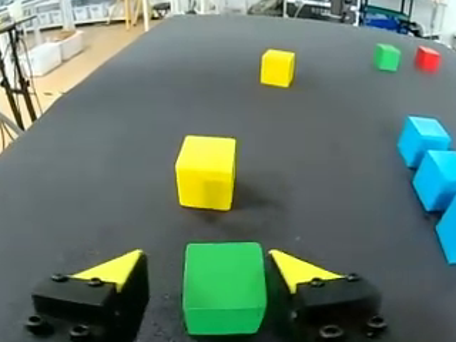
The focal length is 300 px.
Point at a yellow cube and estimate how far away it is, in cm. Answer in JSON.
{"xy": [205, 163], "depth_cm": 15.7}
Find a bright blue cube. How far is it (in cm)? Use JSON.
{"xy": [443, 174], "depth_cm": 14.5}
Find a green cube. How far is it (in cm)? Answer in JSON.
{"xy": [225, 298], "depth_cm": 9.6}
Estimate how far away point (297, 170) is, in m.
0.20
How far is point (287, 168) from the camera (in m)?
0.20
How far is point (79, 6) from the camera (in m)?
3.97
